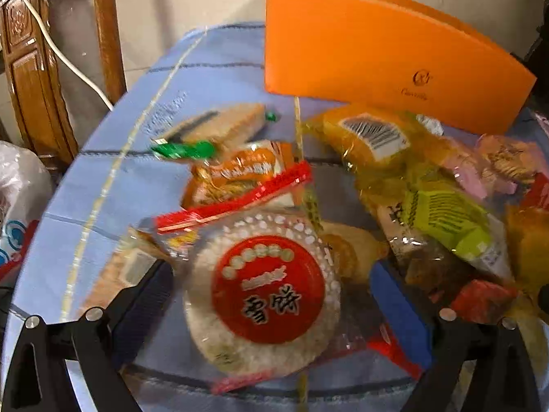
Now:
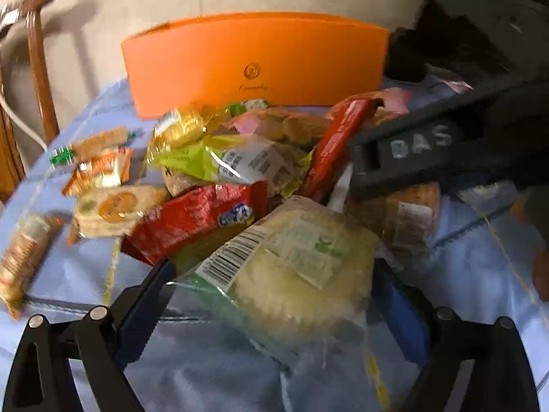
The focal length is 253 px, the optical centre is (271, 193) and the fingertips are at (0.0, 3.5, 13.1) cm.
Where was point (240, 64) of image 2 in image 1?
[410, 65]
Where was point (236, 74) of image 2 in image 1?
[404, 75]
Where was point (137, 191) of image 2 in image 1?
[349, 237]
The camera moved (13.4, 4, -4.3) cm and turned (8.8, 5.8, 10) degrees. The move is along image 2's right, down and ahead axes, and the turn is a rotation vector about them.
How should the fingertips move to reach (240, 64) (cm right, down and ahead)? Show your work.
Same point in image 1: (410, 65)
Lens distortion: too large to triangulate
Estimated depth ≈ 26.5 cm
Right of the camera ≈ -3.5 cm
Down from the camera ≈ -15.1 cm
Offset = (right, down, depth) - fingertips = (-3.5, -15.1, 26.5) - (0.0, 3.5, 13.1) = (-3.5, -18.6, 13.4) cm
If I closed now, would that point be between the fingertips? no
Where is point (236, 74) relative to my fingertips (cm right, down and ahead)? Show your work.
Same point in image 1: (404, 75)
Lens distortion: too large to triangulate
Estimated depth ≈ 27.4 cm
Right of the camera ≈ -4.0 cm
Down from the camera ≈ -14.1 cm
Offset = (right, down, depth) - fingertips = (-4.0, -14.1, 27.4) - (0.0, 3.5, 13.1) = (-4.0, -17.6, 14.3) cm
If I closed now, would that point be between the fingertips? no
